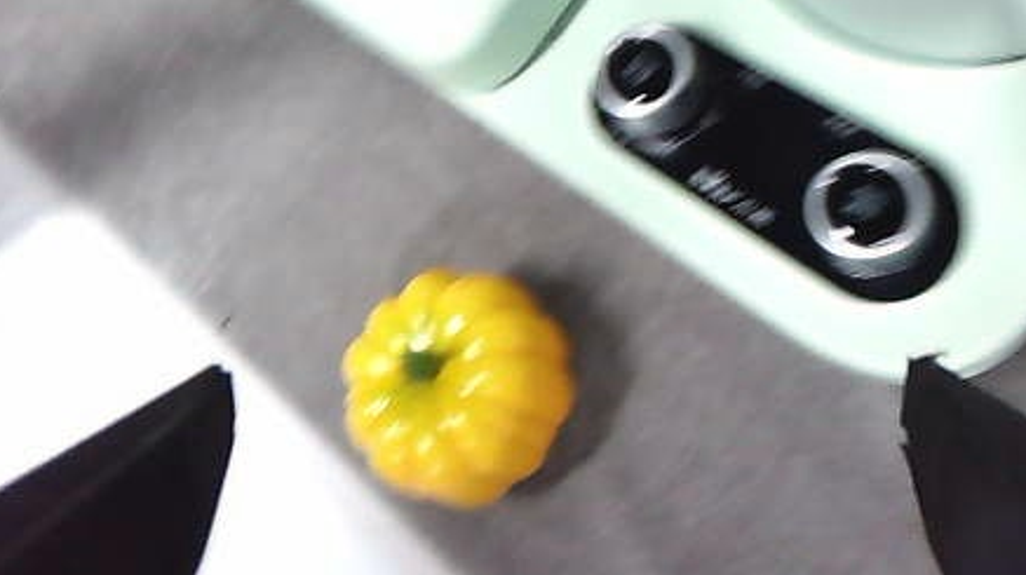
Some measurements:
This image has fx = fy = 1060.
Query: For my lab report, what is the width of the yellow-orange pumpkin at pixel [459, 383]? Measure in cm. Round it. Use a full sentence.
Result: The yellow-orange pumpkin at pixel [459, 383] has a width of 8 cm.
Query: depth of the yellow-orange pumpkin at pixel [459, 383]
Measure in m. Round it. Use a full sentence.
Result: Seen from the camera, the yellow-orange pumpkin at pixel [459, 383] lies at a depth of 0.36 m.
